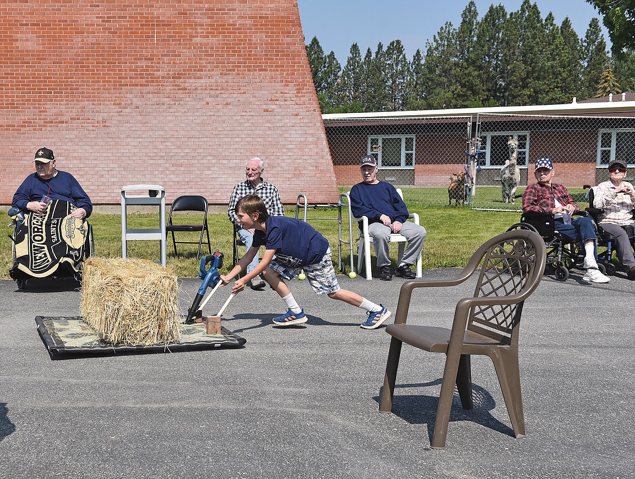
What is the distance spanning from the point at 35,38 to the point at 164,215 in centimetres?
1074

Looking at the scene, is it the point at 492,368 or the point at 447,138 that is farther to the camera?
the point at 447,138

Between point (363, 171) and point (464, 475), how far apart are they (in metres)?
6.77

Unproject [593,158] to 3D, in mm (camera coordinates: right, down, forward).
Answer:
(12494, -3649, 31719)

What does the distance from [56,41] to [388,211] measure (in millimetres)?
12028

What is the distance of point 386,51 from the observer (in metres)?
76.8

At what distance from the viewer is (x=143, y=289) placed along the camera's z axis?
18.7 ft

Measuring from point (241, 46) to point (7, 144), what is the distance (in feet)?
21.6

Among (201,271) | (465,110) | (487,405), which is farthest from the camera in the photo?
(465,110)

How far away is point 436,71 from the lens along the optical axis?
67000mm

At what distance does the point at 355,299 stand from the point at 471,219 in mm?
11094

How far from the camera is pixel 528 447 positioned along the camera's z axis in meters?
3.88

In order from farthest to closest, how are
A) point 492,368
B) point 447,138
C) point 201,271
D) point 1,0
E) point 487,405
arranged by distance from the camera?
point 447,138, point 1,0, point 201,271, point 492,368, point 487,405

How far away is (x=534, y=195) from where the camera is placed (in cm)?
977

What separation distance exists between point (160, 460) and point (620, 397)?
10.1 ft

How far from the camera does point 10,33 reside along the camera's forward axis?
1789 cm

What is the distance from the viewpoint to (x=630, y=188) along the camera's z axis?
9930mm

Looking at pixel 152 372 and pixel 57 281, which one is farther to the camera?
pixel 57 281

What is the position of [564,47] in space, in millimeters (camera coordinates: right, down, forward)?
(22620, -17593, 64250)

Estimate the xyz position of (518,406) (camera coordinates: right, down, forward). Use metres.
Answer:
(1.14, 0.95, 3.97)

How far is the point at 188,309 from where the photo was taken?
7031 millimetres

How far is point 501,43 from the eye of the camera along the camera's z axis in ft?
209

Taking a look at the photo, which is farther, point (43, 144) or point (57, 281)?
point (43, 144)
